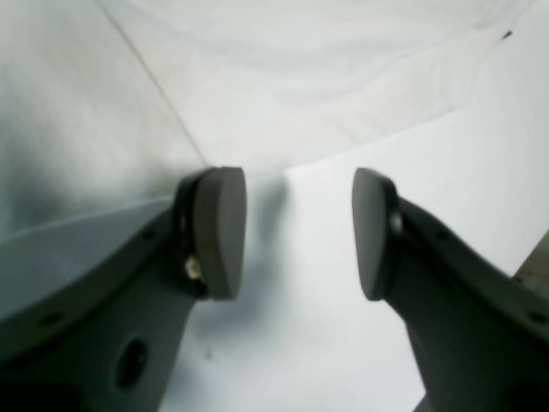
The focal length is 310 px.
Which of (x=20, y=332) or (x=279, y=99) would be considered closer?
(x=20, y=332)

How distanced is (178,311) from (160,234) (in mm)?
23

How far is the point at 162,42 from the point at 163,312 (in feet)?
0.355

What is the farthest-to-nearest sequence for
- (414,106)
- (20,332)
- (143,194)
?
1. (414,106)
2. (143,194)
3. (20,332)

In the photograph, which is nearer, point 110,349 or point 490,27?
point 110,349

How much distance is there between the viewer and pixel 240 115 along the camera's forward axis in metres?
0.150

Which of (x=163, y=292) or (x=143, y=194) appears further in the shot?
(x=143, y=194)

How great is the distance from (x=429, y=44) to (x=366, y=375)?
227mm

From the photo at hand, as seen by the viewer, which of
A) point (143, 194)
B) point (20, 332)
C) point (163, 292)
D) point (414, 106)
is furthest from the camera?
point (414, 106)

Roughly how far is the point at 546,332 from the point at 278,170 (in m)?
0.131

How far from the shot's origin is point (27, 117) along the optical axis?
0.121 metres

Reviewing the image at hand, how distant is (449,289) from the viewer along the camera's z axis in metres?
0.063

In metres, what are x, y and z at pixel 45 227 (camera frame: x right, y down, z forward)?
(-0.090, 0.008, 0.130)

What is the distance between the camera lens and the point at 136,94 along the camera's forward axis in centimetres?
13.2

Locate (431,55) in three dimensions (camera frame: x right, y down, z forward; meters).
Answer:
(0.097, -0.092, 0.186)

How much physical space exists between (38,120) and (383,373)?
0.257 m

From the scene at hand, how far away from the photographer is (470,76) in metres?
0.205

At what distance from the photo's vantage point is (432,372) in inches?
2.86

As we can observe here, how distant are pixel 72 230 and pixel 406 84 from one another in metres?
0.189

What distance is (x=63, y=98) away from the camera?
4.86 inches

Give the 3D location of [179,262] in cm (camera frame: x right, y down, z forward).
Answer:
(-2.6, 1.6, 8.9)

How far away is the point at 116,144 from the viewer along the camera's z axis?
0.133 meters

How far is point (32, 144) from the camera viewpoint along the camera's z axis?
12.3 centimetres
